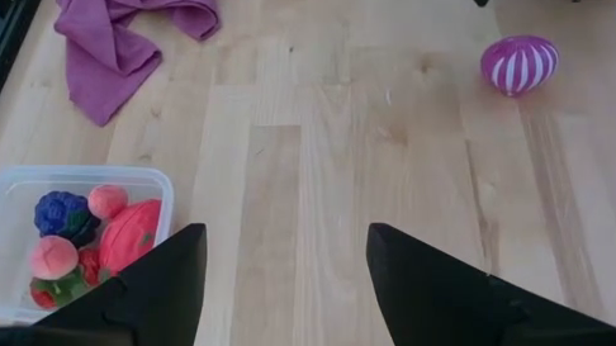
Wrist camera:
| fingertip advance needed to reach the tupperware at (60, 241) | 7.0 inches. |
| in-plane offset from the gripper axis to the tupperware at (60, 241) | 6.2 inches to the left, then 3.9 inches down. |
